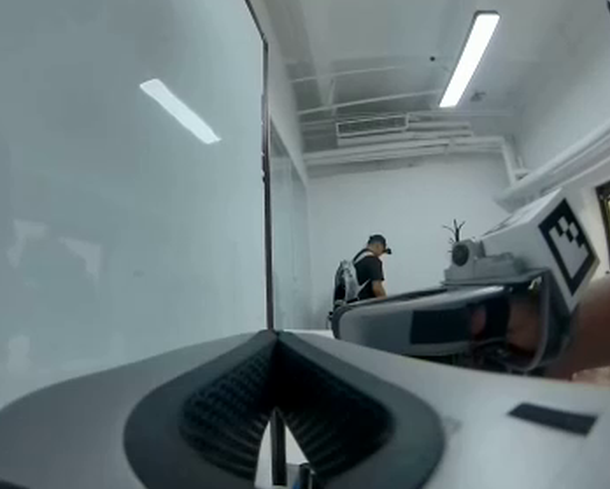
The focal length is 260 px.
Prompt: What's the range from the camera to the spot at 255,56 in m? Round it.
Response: 0.4 meters

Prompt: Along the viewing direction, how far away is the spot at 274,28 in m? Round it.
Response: 2.1 meters

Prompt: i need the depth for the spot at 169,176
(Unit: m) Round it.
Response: 0.2 meters

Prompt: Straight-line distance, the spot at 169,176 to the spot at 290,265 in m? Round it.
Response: 2.5 meters

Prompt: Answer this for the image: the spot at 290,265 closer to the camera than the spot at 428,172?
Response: yes

